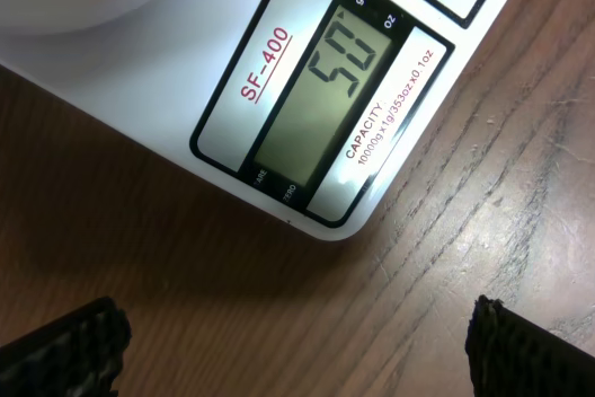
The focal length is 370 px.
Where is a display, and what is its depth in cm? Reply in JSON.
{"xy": [352, 46], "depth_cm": 11.1}
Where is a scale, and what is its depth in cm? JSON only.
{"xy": [280, 87], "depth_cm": 11.2}
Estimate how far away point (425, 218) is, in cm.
13.9
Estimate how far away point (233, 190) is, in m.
0.118
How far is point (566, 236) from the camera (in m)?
0.139
